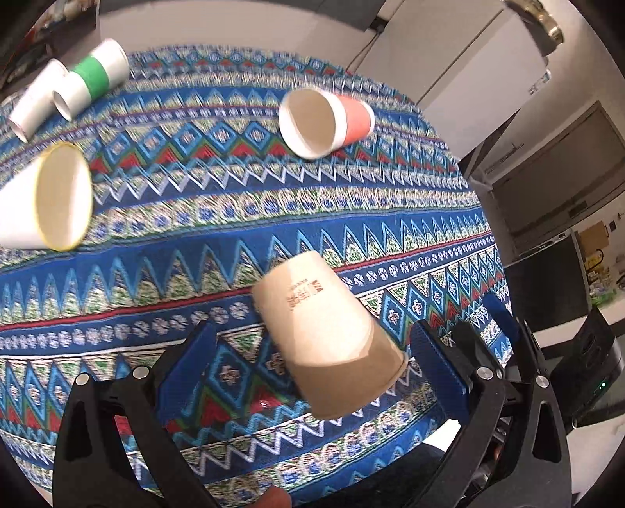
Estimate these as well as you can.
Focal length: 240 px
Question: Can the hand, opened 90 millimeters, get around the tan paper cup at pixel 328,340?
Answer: yes

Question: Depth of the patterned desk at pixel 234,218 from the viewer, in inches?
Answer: Depth: 7.0 inches.

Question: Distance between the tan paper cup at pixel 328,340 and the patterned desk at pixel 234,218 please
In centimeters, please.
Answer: Straight line: 11.8 centimeters.

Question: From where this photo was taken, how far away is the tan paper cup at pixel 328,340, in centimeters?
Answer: It's roughly 11.1 centimeters from the lens.

